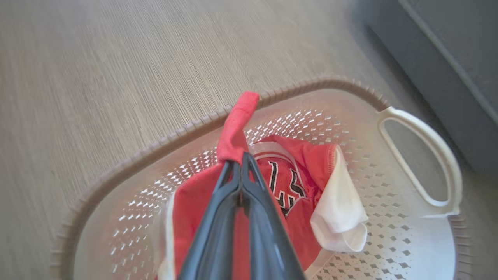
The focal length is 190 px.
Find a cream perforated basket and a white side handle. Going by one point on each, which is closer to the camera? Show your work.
Cream perforated basket: at (324, 110), depth: about 20.5 cm
White side handle: at (445, 208), depth: about 16.4 cm
Compare the depths: 16.4 < 20.5
Closer to the camera: white side handle
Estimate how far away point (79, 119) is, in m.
0.274
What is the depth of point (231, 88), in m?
0.338
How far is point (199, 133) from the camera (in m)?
0.149
